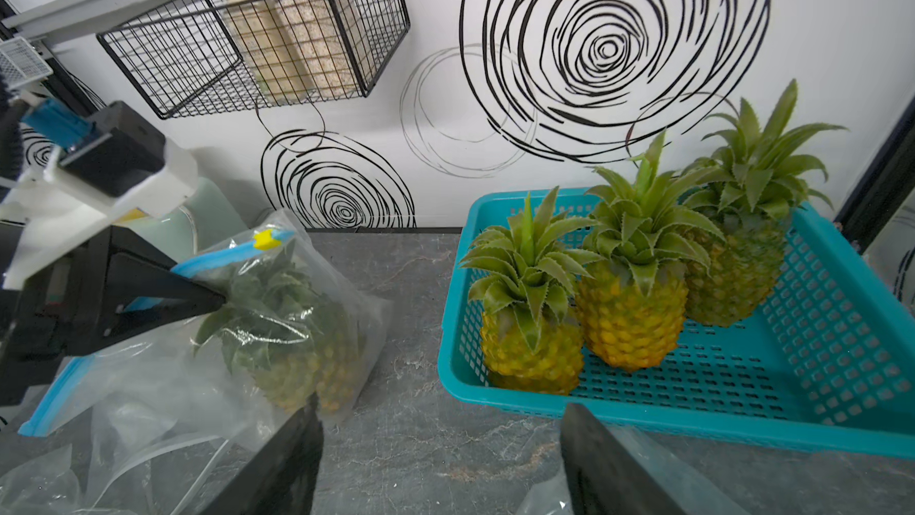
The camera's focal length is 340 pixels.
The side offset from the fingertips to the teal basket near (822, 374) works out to three hundred twenty-nine millimetres right.
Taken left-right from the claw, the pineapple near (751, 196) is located two hundred forty-four millimetres right.
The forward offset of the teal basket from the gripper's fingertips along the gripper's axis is one hundred fifty-three millimetres.
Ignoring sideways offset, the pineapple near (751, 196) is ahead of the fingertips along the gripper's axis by one hundred ninety-three millimetres.
